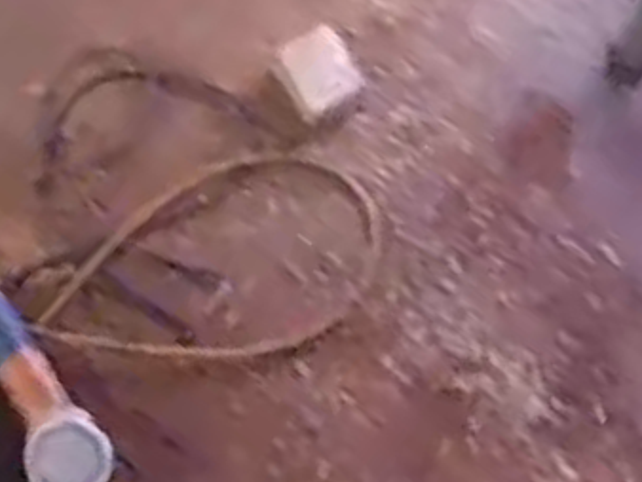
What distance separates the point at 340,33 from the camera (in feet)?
5.031

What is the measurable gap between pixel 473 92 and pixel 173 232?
380 mm

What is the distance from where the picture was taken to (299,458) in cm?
139.9

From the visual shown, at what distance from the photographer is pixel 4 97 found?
149.8 cm

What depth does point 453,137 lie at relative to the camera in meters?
1.519

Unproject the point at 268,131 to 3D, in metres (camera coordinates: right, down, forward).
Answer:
(-0.061, -0.126, 1.513)

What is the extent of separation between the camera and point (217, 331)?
144.7 cm

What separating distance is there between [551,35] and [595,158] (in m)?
0.160

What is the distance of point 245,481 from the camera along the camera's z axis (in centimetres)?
139.4

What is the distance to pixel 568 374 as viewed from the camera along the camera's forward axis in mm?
1439

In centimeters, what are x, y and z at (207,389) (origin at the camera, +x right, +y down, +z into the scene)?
(-12.3, 16.2, 142.3)

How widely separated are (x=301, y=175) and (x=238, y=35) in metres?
0.180

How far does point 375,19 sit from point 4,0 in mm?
437

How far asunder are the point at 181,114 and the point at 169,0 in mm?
138

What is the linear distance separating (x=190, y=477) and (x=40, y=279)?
0.277 m

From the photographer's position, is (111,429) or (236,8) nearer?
(111,429)

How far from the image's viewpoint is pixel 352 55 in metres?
1.530

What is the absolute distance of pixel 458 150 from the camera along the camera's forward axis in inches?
59.68

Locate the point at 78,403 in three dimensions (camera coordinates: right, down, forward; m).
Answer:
(-0.259, 0.174, 1.386)
